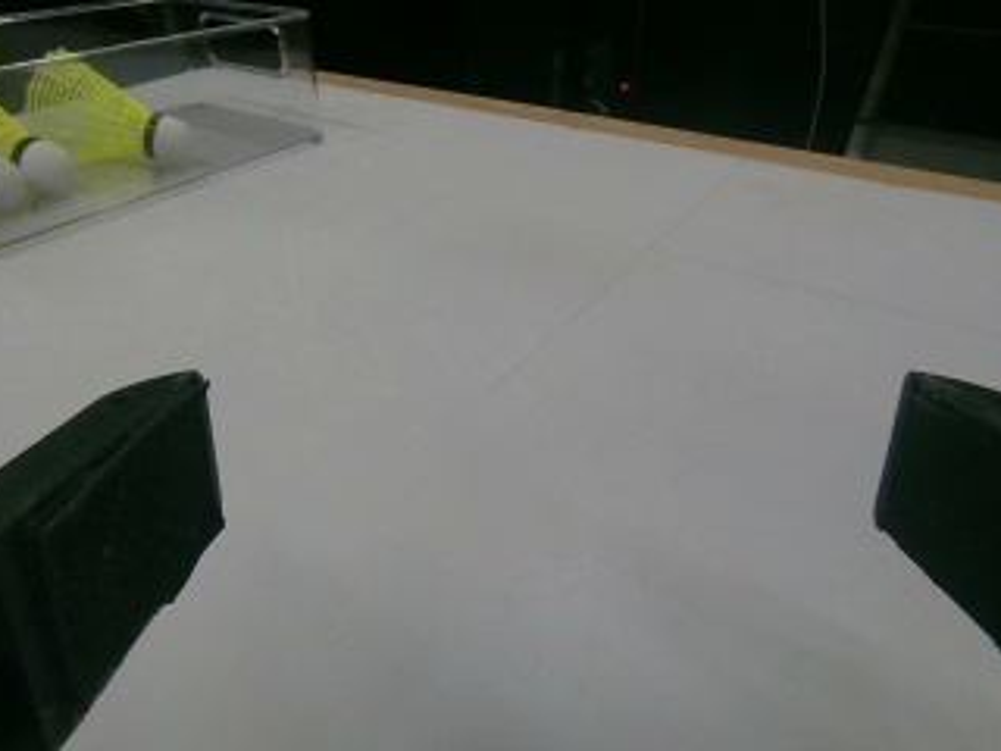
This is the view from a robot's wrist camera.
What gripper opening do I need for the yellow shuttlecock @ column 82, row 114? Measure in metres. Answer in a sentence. The width across the yellow shuttlecock @ column 82, row 114 works out to 0.039 m.
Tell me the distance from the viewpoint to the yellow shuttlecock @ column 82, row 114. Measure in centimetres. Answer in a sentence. Seen from the camera, the yellow shuttlecock @ column 82, row 114 lies at a depth of 32.3 cm.
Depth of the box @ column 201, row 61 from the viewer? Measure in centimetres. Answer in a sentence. Measured from the camera, the box @ column 201, row 61 is 36.5 cm away.
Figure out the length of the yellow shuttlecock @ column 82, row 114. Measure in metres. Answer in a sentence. The length of the yellow shuttlecock @ column 82, row 114 is about 0.071 m.
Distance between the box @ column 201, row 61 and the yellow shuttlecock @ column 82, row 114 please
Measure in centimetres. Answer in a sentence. The direct distance between the box @ column 201, row 61 and the yellow shuttlecock @ column 82, row 114 works out to 7.3 cm.
